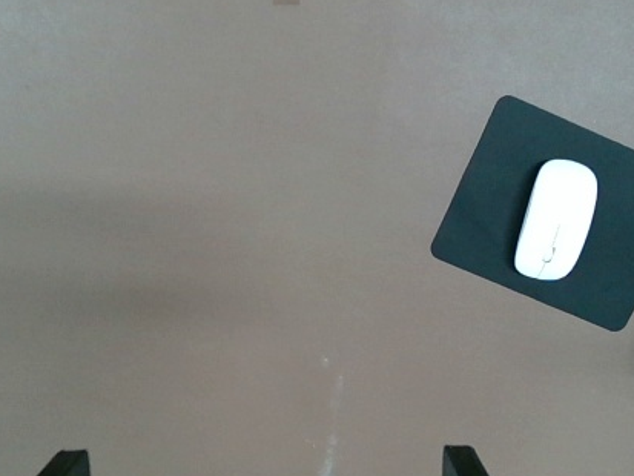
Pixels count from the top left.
Input: What's the mouse's width? No need to be exact. Say it as you would aloud.
Output: sixty millimetres
Input: Along whichever side is longest, how long is the mouse? No need to be exact. Say it as you would aloud.
Output: one hundred eleven millimetres
